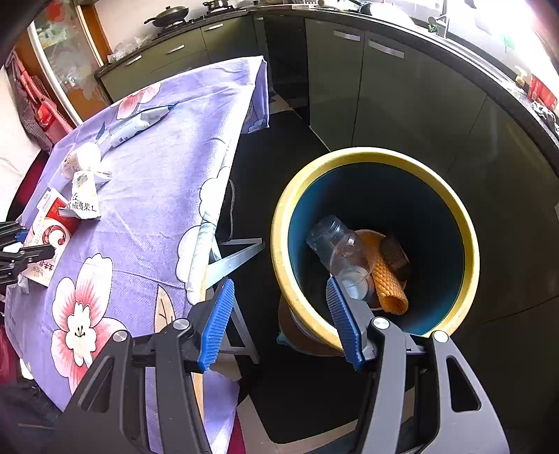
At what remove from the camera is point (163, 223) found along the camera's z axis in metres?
0.161

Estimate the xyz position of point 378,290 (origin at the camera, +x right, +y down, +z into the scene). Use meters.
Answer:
(0.129, 0.077, 0.249)

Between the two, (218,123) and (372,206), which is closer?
(218,123)

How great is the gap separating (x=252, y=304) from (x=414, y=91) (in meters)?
0.891

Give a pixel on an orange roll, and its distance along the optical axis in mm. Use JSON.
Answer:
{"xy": [386, 279], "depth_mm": 251}

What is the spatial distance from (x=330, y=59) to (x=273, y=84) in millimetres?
948

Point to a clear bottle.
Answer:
(337, 250)

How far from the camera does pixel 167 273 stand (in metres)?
0.137

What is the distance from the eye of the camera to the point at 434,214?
0.224 meters

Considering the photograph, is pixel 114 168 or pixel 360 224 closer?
pixel 114 168

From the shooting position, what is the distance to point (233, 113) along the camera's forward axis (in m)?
0.208

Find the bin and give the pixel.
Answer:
[468,224]

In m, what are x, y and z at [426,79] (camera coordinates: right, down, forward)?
(0.342, -0.349, 0.310)

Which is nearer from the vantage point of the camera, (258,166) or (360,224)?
(360,224)

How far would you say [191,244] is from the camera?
0.141 meters

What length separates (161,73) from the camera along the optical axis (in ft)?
3.789

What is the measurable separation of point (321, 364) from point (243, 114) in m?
0.803

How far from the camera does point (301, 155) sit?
111.8 cm

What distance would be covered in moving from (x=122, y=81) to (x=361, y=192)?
1.900m

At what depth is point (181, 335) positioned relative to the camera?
0.069 metres
